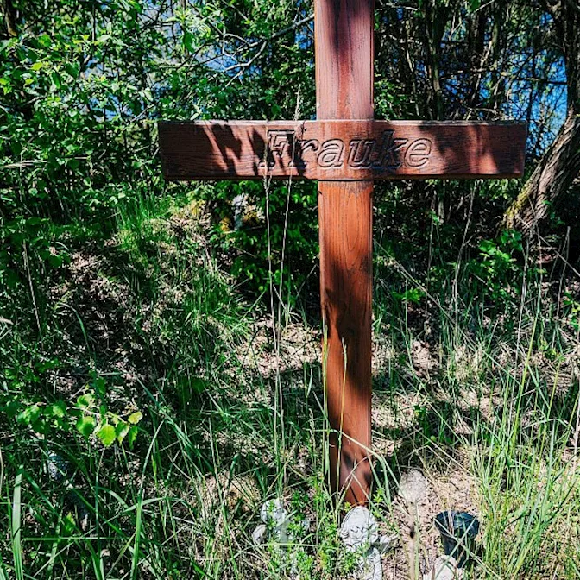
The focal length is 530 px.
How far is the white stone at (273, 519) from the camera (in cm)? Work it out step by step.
Endpoints: (273, 498), (273, 541)
True size ≈ 12.5 cm
Size in the image = 541 - 498 = 43 px
Distance from the camera = focal length · true size / size in the image = 530 · 12.5 / 43 = 154.1 cm
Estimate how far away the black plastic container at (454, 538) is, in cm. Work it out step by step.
Endpoints: (458, 510), (458, 567)
True size ≈ 17.7 cm
Size in the image = 567 - 510 = 57 px
Distance from the camera = focal length · true size / size in the image = 530 · 17.7 / 57 = 164.6 cm
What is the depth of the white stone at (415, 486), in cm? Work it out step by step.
Endpoints: (413, 469), (413, 504)
True size ≈ 13.4 cm
Size in the image = 504 - 469 = 35 px
Distance from the camera = focal length · true size / size in the image = 530 · 13.4 / 35 = 202.9 cm
